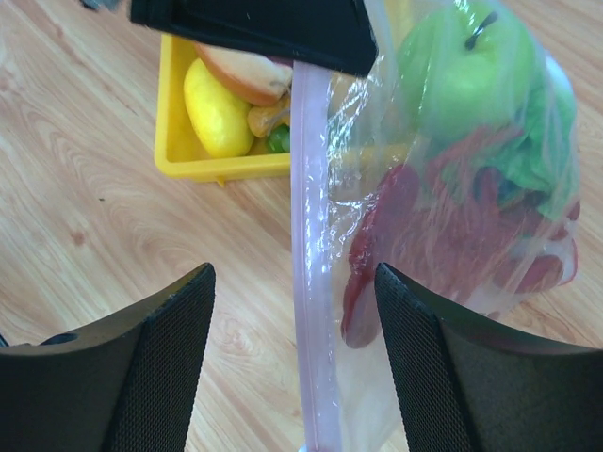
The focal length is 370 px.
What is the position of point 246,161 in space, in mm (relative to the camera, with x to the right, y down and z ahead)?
(-44, -55, 318)

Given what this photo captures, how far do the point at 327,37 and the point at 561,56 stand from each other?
39.8 cm

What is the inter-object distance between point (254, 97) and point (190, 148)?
9.0 centimetres

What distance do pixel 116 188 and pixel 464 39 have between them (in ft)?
1.152

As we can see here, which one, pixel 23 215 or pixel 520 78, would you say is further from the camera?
pixel 23 215

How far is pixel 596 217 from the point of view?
0.342 m

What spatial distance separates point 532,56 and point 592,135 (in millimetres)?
237

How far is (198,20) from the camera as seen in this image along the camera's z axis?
0.343 ft

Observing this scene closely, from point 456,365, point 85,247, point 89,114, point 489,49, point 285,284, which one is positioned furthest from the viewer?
point 89,114

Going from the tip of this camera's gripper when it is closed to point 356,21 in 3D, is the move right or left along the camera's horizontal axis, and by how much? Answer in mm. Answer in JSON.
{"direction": "right", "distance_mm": 21}

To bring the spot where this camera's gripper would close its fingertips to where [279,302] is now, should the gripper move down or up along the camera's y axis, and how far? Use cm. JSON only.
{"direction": "down", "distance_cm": 5.4}

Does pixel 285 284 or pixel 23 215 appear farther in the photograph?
pixel 23 215

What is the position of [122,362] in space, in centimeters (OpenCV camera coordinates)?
(-3.5, 2.7, 7.2)

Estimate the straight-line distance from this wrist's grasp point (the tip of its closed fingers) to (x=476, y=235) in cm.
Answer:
13.1

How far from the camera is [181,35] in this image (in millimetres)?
105

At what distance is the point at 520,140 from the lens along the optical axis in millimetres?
214

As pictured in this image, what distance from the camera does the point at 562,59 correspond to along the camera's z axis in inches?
15.22

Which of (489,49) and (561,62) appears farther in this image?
(561,62)

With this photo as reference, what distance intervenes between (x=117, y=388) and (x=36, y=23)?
56.6 cm

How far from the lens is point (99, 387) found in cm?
6.4

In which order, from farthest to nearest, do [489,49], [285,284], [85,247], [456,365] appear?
[85,247], [285,284], [489,49], [456,365]

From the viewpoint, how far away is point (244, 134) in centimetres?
34.7

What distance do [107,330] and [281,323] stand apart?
27.1 cm

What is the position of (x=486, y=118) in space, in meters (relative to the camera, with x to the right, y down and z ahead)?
(0.101, -0.057, 0.193)

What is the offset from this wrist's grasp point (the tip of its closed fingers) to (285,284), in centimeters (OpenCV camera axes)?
(-1.1, 3.8, 20.1)

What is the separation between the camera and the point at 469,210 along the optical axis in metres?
0.213

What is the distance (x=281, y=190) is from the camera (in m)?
0.375
